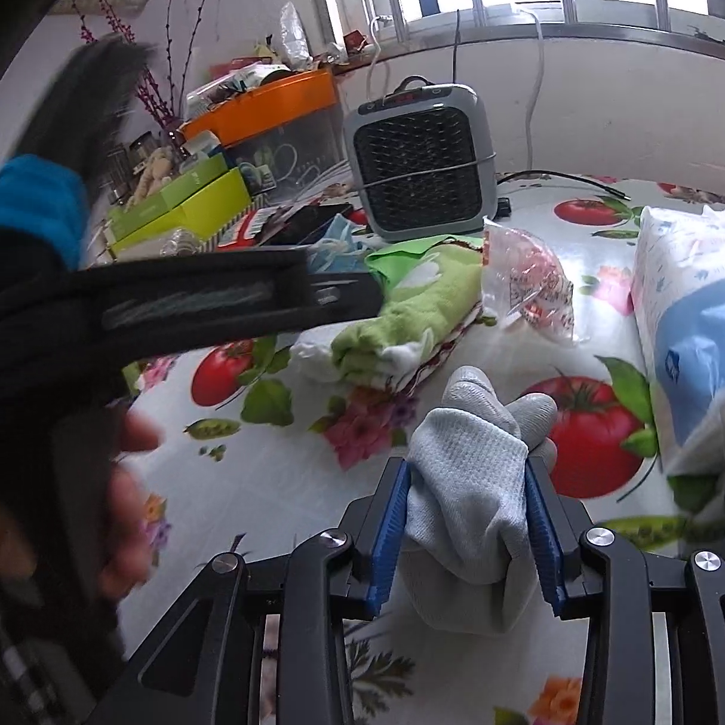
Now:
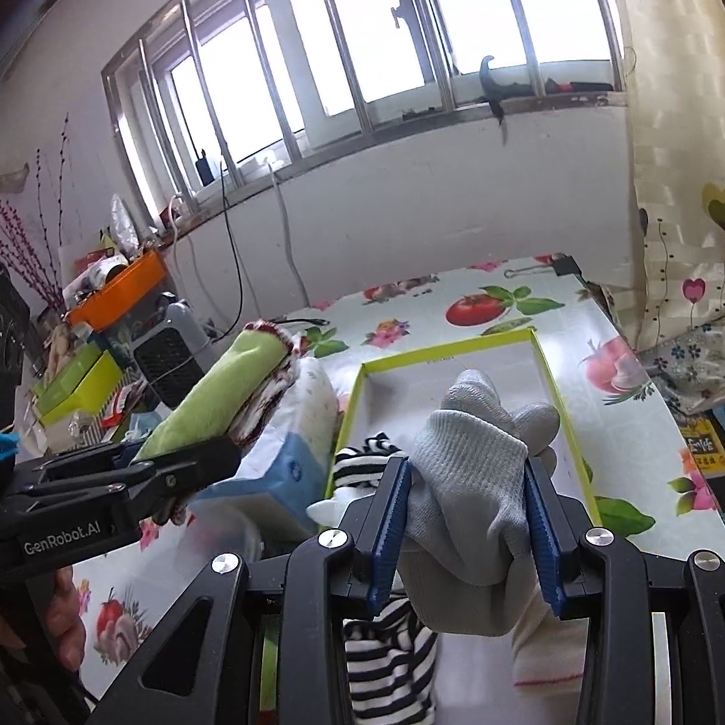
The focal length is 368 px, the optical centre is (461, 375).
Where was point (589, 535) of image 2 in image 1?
on the gripper
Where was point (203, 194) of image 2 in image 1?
[419, 24]
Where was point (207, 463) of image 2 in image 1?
moved
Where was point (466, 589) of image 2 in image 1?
on the gripper
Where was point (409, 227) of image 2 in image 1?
[682, 141]
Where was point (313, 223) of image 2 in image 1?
[573, 92]
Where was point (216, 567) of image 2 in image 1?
on the gripper
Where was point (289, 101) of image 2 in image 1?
out of view
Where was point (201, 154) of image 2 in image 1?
out of view
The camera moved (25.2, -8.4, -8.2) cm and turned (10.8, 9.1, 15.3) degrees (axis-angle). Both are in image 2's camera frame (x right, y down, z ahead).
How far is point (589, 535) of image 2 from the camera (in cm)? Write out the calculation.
Same point in image 1: it moves with the camera, so can't triangulate
Estimated depth ~ 7.7 cm
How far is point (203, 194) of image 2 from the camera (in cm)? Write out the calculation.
Same point in image 1: (419, 24)
Lens distortion: too large to triangulate
Estimated depth ~ 54.5 cm
